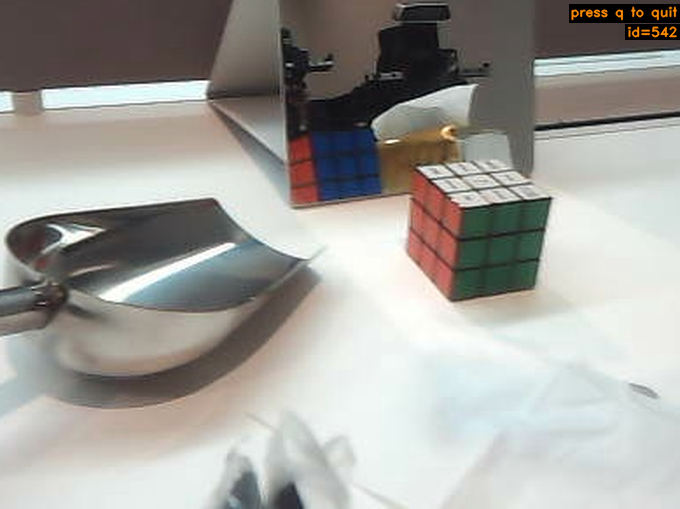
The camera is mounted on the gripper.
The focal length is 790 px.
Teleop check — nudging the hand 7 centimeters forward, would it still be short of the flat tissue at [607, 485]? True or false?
true
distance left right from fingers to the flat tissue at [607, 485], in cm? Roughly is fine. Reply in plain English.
About 12 centimeters to the right.
